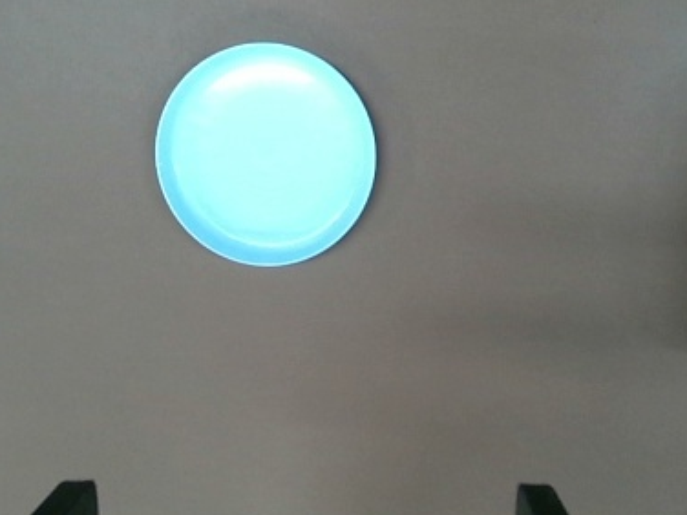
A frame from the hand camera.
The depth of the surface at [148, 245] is 24.8 in.
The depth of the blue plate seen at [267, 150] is 23.6 in.
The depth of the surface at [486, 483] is 25.8 in.
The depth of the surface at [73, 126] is 24.1 in.
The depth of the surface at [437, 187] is 23.7 in.
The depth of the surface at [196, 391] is 25.8 in.
